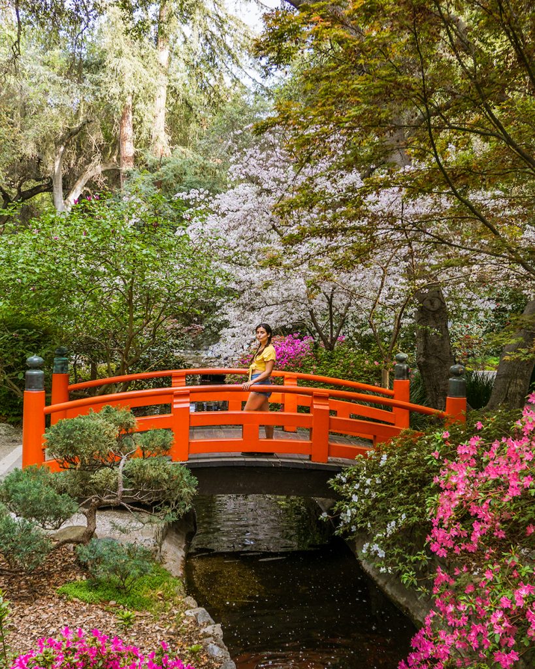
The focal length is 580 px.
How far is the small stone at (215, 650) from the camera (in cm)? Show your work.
Endpoints: (205, 646), (224, 655)
Physical span ≈ 13.0 cm
Apparent span = sqrt((224 - 205)^2 + (655 - 646)^2) = 21 px
Distance from the camera = focal length * physical span / apparent span = 580 * 13.0 / 21 = 359.0 cm
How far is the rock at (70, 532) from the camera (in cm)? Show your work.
Endpoints: (51, 534), (85, 532)
Physical span ≈ 26.9 cm
Apparent span = sqrt((85 - 51)^2 + (534 - 532)^2) = 34 px
Distance from the camera = focal length * physical span / apparent span = 580 * 26.9 / 34 = 458.9 cm
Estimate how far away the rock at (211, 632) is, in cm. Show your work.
Endpoints: (200, 631), (222, 631)
Physical span ≈ 14.7 cm
Apparent span = 222 - 200 = 22 px
Distance from the camera = focal length * physical span / apparent span = 580 * 14.7 / 22 = 387.5 cm
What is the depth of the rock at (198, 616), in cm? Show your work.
Endpoints: (185, 612), (215, 623)
Physical span ≈ 22.6 cm
Apparent span = sqrt((215 - 185)^2 + (623 - 612)^2) = 32 px
Distance from the camera = focal length * physical span / apparent span = 580 * 22.6 / 32 = 409.6 cm
